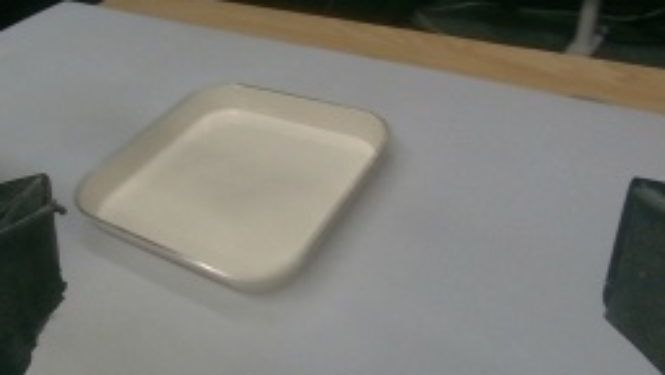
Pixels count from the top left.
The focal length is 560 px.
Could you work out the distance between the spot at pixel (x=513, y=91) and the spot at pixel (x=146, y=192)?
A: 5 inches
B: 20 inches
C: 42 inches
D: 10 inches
D
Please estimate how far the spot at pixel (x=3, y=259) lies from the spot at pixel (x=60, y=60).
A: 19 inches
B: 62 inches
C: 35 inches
A
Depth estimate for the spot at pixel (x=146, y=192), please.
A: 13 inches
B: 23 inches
A
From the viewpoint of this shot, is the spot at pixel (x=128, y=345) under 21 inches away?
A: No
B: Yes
B
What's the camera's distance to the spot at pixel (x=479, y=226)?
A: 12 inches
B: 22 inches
A
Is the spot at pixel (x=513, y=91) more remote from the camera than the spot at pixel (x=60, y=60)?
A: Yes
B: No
B
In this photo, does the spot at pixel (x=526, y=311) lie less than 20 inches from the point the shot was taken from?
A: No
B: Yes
B
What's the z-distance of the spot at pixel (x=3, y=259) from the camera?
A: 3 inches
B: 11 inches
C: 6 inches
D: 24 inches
A
